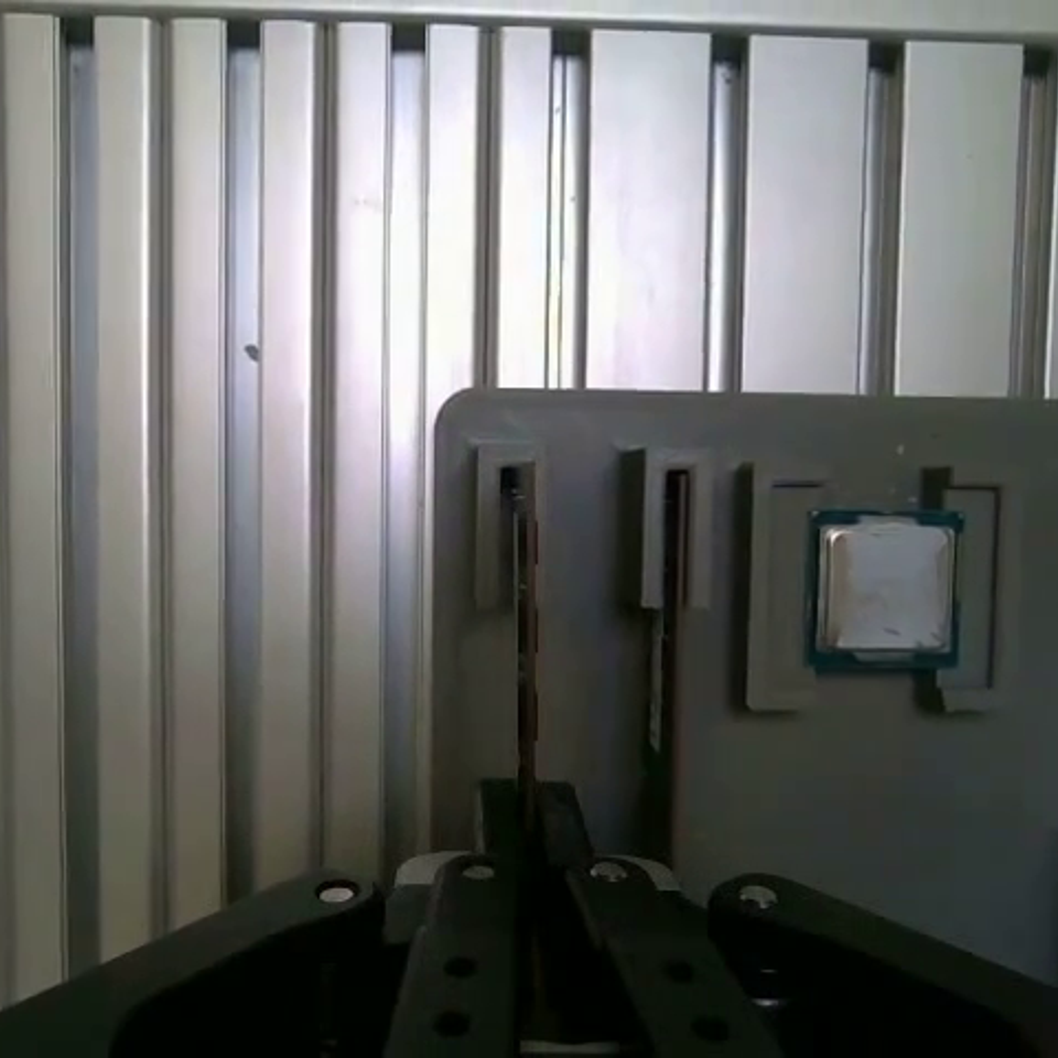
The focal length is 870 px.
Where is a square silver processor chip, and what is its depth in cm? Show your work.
Pixel: (884, 563)
Opposite edges: (885, 656), (888, 517)
Apparent size = sqrt((888 - 885)^2 + (656 - 517)^2) = 139 px
Real size: about 3.2 cm
Depth = focal length * real size / apparent size = 870 * 3.2 / 139 = 20.0 cm
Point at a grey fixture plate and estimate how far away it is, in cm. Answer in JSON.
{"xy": [918, 799], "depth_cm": 21.4}
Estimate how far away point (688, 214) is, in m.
0.214
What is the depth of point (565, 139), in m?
0.213
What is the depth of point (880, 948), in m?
0.093
